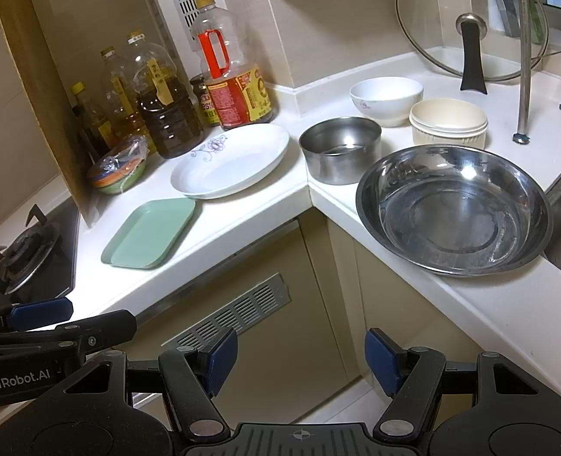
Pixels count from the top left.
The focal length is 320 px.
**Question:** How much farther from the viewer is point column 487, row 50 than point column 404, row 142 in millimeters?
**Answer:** 128

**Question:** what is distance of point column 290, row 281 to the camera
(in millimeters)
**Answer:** 558

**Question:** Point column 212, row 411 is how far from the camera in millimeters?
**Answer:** 61

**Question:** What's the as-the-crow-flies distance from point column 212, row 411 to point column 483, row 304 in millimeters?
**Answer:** 266

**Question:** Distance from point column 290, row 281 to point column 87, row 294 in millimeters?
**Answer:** 339

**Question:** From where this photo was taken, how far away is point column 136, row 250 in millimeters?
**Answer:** 449

